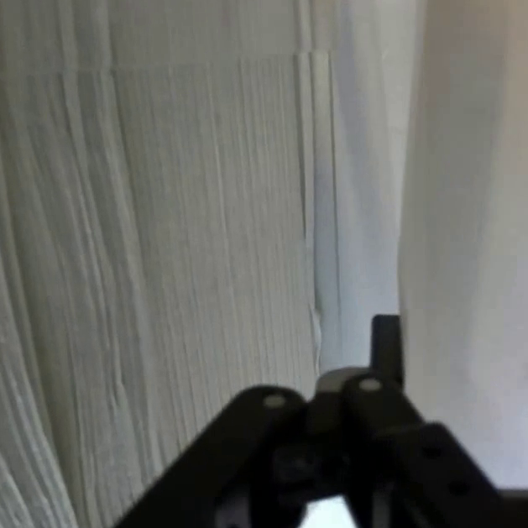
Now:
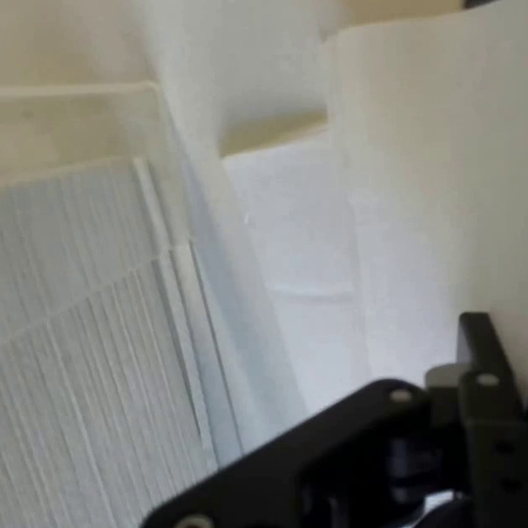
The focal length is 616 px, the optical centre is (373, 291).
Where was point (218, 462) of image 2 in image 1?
[315, 265]
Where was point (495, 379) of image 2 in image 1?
on the gripper
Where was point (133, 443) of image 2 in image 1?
[253, 212]
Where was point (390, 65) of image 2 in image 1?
out of view
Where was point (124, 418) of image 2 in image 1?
[250, 187]
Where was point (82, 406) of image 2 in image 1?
[222, 160]
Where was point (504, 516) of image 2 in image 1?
on the gripper
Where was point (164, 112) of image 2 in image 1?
out of view
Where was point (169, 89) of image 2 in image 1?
out of view
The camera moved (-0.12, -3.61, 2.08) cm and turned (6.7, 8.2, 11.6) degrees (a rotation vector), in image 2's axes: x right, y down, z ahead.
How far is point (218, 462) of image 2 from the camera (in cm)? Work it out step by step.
Same point in image 1: (315, 265)
Lens distortion: small
Without the rotation = (315, 265) rotated by (-6.7, -8.2, -11.6) degrees = (228, 359)
Disparity in y = 359 - 462 = -103 px
Pixels from centre = 359 - 291 = 68 px
Depth = (focal length * move down - pixels from centre * move ahead) / disparity = (616 * (-3.61) - 68 * 2.08) / (-103) = (-2223.76 - 141.44) / (-103) = -2365.2 / (-103) = 23.0 cm
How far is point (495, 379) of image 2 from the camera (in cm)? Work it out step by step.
Same point in image 1: it moves with the camera, so can't triangulate
Depth ≈ 12.9 cm
